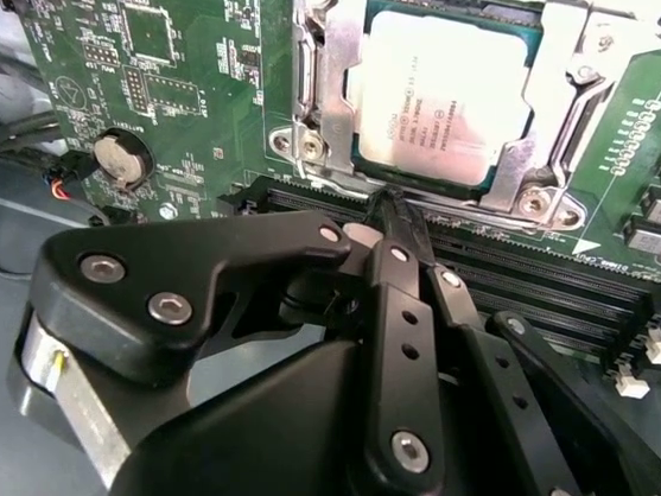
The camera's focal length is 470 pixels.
the move from the socket @ 329,112 to the cpu @ 440,94 in camera left/right, up/down, forward/back? (in meters)

0.030 right, 0.001 up, 0.014 back

Considering only width, is the cpu too wide to pass between fingers opened to 0.11 m? (yes/no)

No.

In the camera's frame, what displacement brings the motherboard @ 186,76 to where the socket @ 329,112 is? Give left/right, up/down and forward/back. (in meters)

0.048 right, 0.016 down, 0.015 back

